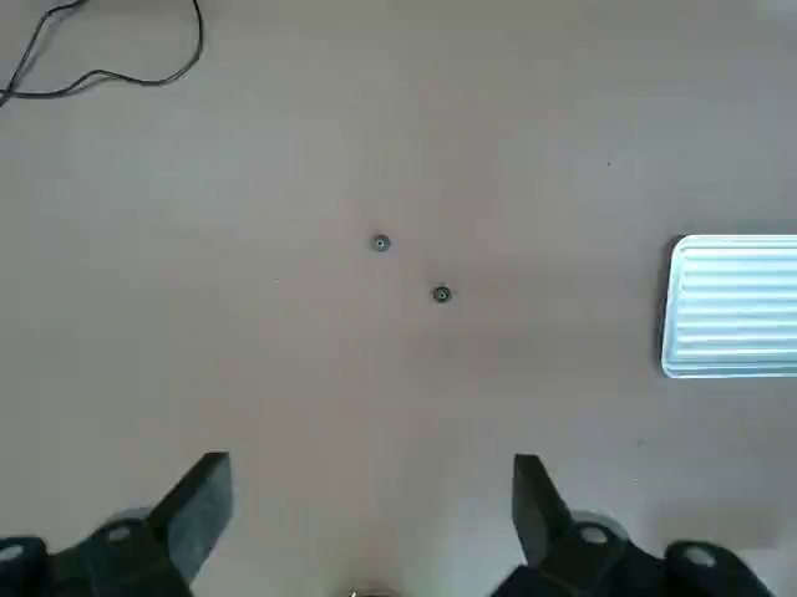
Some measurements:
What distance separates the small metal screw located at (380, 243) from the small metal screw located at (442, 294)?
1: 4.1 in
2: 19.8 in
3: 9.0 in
1
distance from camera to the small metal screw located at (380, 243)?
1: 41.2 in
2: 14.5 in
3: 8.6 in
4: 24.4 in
4
